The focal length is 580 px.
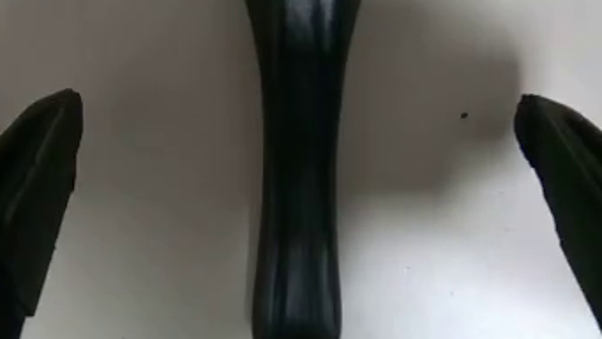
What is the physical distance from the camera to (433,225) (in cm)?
14.0

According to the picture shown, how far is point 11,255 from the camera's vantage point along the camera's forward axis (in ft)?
0.280

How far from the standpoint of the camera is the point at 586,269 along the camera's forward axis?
0.339 ft

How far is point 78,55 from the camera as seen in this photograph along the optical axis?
0.124 meters

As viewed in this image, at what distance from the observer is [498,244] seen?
0.142 meters

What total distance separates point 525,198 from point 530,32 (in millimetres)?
39

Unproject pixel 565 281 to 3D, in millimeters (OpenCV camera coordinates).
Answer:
(63, 27, 145)

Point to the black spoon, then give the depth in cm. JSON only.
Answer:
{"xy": [295, 18], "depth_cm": 11.0}

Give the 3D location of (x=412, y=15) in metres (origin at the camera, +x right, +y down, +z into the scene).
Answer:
(0.025, -0.035, 0.129)

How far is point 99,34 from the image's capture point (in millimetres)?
124

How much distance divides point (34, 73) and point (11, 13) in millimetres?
14

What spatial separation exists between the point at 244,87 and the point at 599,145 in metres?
0.072

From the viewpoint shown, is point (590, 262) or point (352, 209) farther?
point (352, 209)

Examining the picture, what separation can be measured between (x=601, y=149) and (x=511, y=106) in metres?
0.035

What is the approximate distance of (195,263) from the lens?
13.8cm

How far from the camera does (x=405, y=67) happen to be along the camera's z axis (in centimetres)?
13.2
